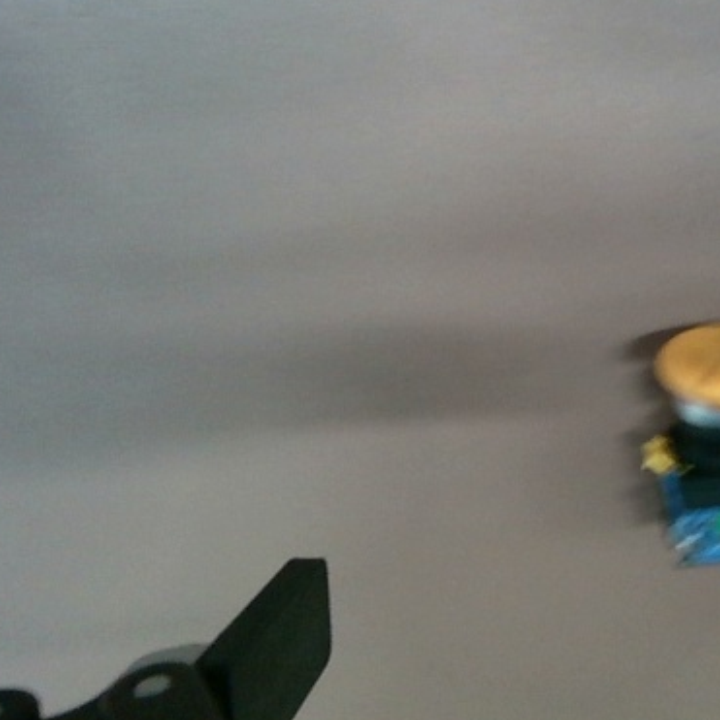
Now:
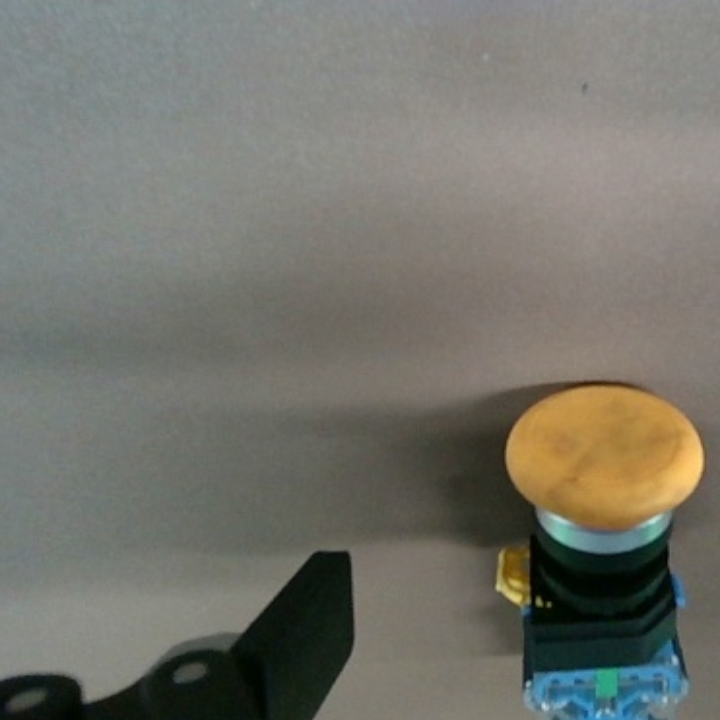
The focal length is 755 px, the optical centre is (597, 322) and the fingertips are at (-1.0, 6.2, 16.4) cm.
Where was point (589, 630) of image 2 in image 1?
[712, 483]
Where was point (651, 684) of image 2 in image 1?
out of view
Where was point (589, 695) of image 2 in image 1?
[712, 532]
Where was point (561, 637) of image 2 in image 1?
[694, 489]
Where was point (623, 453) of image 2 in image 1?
out of view
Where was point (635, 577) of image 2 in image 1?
out of view
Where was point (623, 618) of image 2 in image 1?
out of view
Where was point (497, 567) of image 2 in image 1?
[637, 457]
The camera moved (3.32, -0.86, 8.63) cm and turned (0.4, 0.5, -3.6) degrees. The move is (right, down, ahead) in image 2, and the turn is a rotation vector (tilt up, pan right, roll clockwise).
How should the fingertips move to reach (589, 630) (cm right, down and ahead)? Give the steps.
Match in image 1: (712, 483)
Lens distortion: small
With the camera's turn undone = (712, 483) rotated by (-0.4, -0.5, 3.6) degrees = (695, 495)
Parallax in y = 495 - 630 = -135 px
Pixels from centre = 495 - 322 = 173 px
Depth = (focal length * move down - pixels from centre * move ahead) / parallax = (755 * (-0.86) - 173 * 8.63) / (-135) = (-649.3 - 1492.99) / (-135) = -2142.29 / (-135) = 15.9 cm
Right of the camera = (x - centre x) * depth / focal length = (589 - 597) * 15.9 / 755 = -0.2 cm
Down from the camera = (y - centre y) * depth / focal length = (630 - 322) * 15.9 / 755 = 6.5 cm
From the fingertips = (right, down, depth) - fingertips = (-0.2, 6.5, 15.9) - (-1.0, 6.2, 16.4) = (0.8, 0.3, -0.5) cm
Would the fingertips close on that exact spot? yes
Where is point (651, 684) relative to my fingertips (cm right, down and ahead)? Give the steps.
Match in image 1: out of view, so can't triangulate
Depth: about 16.4 cm
Right of the camera = (x - centre x) * depth / focal length = (651 - 597) * 16.4 / 755 = 1.2 cm
Down from the camera = (y - centre y) * depth / focal length = (684 - 322) * 16.4 / 755 = 7.9 cm
From the fingertips = (right, down, depth) - fingertips = (1.2, 7.9, 16.4) - (-1.0, 6.2, 16.4) = (2.2, 1.7, 0.0) cm
Would the fingertips close on that exact spot? maybe
